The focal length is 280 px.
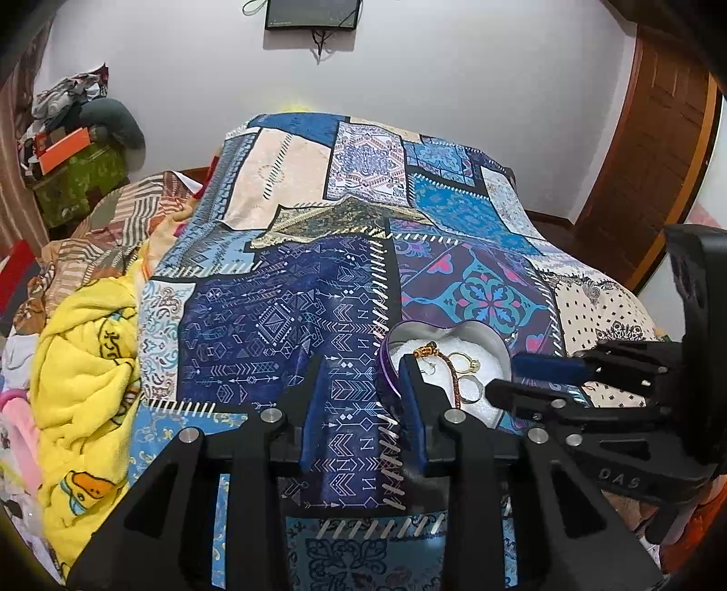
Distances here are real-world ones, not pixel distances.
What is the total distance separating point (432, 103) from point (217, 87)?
107.5 centimetres

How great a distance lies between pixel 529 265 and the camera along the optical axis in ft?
1.07

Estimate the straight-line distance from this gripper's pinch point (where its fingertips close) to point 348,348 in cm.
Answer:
8.0

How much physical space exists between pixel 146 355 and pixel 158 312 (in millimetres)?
48

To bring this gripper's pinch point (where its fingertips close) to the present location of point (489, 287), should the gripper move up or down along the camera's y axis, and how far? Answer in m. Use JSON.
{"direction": "up", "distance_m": 0.040}

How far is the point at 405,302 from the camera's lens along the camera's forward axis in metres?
0.24

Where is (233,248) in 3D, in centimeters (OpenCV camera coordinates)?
(-14.9, -5.1, 29.1)

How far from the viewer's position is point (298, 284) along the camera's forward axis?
9.09 inches

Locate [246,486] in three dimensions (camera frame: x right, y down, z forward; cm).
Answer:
(-2.8, 4.6, 5.0)

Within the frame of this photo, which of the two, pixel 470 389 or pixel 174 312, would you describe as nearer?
pixel 470 389

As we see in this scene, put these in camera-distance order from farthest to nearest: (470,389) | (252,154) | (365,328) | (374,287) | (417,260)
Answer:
(252,154), (417,260), (374,287), (365,328), (470,389)

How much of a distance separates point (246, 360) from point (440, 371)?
0.475ft

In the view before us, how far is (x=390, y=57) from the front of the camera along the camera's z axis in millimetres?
966

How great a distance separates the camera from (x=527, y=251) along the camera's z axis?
1.519 ft

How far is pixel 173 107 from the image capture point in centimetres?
91.3

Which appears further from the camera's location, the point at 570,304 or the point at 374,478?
the point at 570,304

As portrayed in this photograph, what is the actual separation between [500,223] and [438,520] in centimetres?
58.6

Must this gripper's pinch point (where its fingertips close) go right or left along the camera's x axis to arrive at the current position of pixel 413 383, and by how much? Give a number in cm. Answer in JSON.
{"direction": "right", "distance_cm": 1.9}

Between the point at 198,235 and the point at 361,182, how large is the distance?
323 millimetres

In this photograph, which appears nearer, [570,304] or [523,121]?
[570,304]

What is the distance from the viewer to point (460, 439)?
0.07 meters

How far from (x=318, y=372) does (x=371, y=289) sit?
14.3cm

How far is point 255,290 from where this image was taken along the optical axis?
247mm

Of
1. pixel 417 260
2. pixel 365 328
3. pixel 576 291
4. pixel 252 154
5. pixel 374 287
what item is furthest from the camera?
pixel 252 154

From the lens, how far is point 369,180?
0.54 m

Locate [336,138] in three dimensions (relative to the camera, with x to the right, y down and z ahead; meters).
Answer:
(-0.066, -0.366, 0.591)

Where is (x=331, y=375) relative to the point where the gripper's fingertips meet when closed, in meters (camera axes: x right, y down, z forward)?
(-0.023, 0.024, 0.061)
